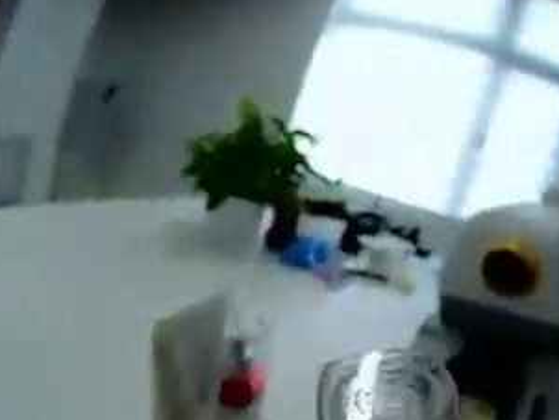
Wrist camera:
> Seen from the camera, which is farther off, the spot at pixel (310,352) or the spot at pixel (150,252)? Tell me briefly.
I'd go with the spot at pixel (150,252).
> Give me the range from the camera to the spot at pixel (285,258). I need it in centimeters. Tell me briefly.
Looks like 97.1cm.
> Need the closer of the spot at pixel (102,152) and the spot at pixel (287,17) to the camera. Tell me briefly.
The spot at pixel (287,17).
> If you measured straight from the spot at pixel (310,352) to the spot at pixel (285,258) with a ruler, what would you get, in centimeters? Tell me briefly.
Looks like 44.7cm.
> Answer this for the image: the spot at pixel (100,95) closer to the camera than the spot at pixel (132,241)? True or false?
False
> how far between the spot at pixel (102,152) and the spot at pixel (132,241)
I need it in centimeters. Tell me briefly.
About 245.4cm.
